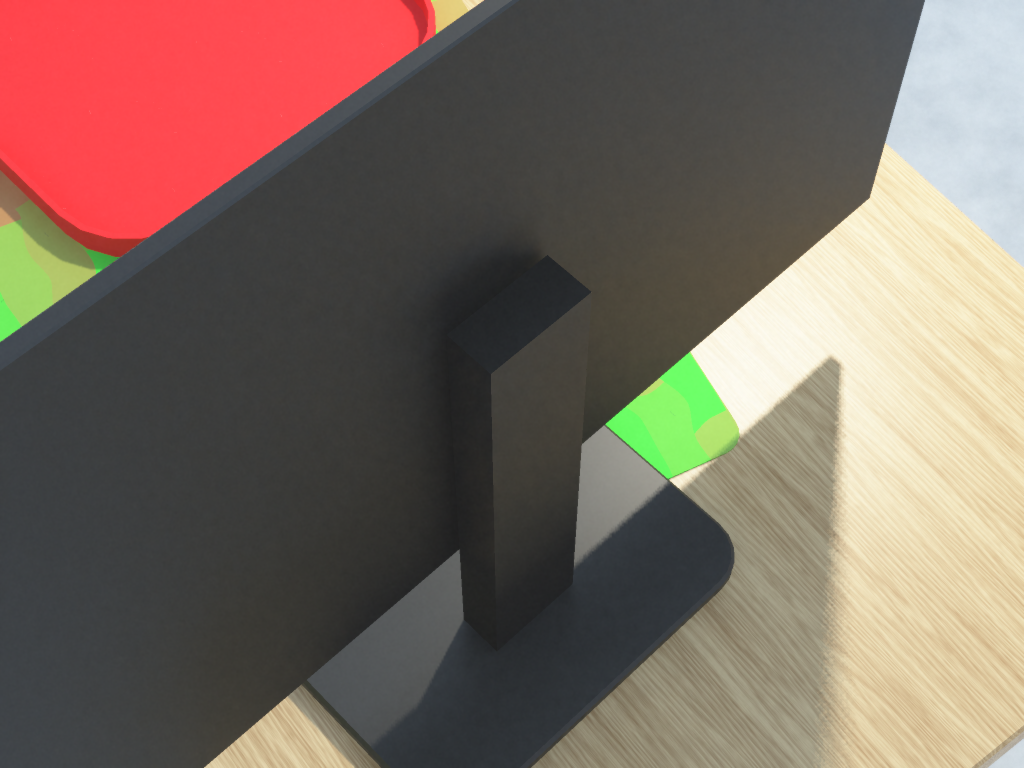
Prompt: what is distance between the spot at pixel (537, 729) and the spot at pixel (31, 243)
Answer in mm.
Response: 431 mm

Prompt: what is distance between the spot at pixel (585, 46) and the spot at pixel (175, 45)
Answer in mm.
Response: 574 mm

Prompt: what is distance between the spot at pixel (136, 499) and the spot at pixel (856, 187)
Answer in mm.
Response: 479 mm

